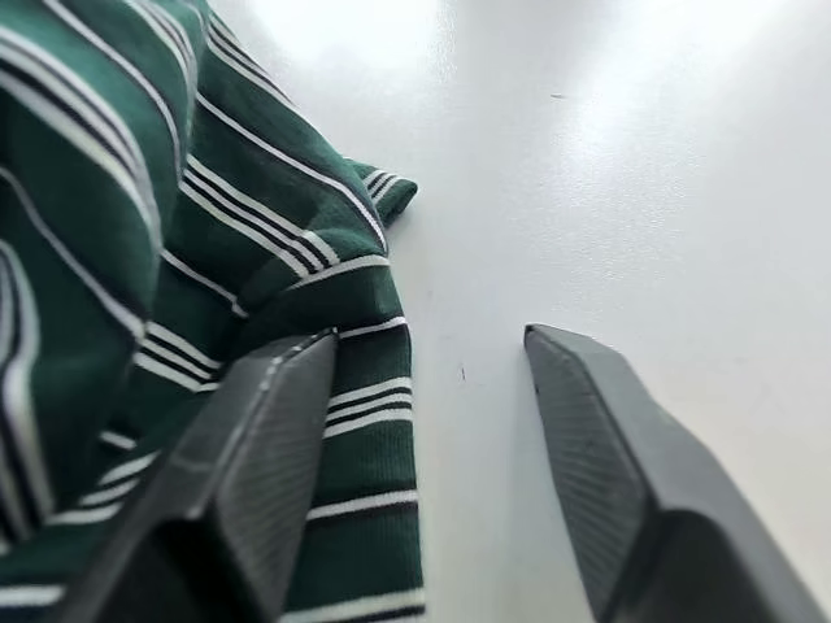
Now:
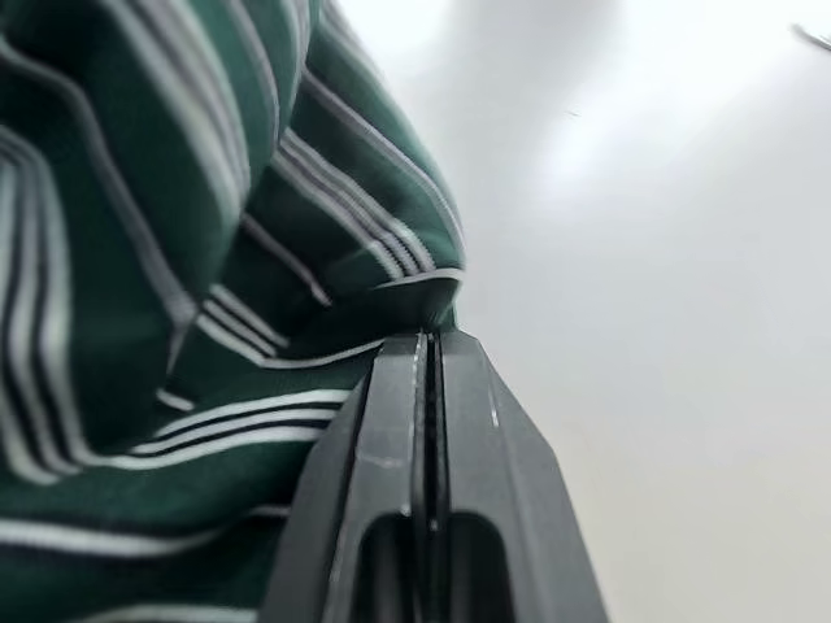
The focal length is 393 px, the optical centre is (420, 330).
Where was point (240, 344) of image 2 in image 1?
moved
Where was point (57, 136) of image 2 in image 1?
moved
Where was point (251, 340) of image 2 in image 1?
moved
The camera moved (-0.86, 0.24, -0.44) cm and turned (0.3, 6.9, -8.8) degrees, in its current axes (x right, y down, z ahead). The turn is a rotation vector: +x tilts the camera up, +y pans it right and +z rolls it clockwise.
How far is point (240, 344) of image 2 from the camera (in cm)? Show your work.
Match in image 1: it moved, so can't triangulate
Depth: about 9.2 cm
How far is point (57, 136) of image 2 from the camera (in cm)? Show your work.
Match in image 1: it moved, so can't triangulate
Depth: about 6.5 cm
